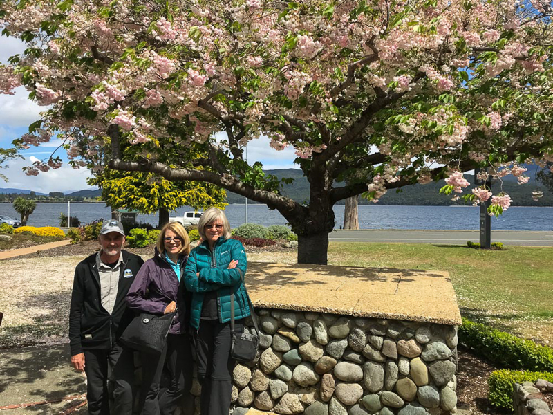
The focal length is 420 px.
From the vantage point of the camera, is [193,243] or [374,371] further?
[193,243]

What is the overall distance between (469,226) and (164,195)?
6357cm

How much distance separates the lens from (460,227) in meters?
69.8

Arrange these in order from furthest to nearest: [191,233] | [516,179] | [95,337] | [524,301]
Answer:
[191,233]
[524,301]
[516,179]
[95,337]

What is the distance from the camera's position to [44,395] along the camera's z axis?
5141 millimetres

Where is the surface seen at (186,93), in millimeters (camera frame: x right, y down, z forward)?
(-1131, -1436, 5363)

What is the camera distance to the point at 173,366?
13.2 feet

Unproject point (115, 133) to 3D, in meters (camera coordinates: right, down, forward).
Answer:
(-2.38, -1.10, 6.27)

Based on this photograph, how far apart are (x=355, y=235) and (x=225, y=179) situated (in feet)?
76.3

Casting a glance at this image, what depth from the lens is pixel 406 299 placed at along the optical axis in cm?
470

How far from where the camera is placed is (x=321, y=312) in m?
4.35

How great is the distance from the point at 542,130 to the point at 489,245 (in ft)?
51.3

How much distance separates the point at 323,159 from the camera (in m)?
7.10

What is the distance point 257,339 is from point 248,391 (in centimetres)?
93

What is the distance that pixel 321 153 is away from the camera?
7.14 metres

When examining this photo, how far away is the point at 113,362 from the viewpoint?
3.89 m

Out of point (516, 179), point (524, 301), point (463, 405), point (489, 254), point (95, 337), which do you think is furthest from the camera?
point (489, 254)

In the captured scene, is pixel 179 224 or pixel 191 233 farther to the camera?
pixel 191 233

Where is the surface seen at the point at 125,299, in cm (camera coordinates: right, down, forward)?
(-137, 84, 387)

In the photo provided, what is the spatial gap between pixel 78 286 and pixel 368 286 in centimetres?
348

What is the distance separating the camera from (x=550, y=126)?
532 cm

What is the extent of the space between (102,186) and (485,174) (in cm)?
2136

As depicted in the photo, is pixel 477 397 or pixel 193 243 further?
pixel 193 243
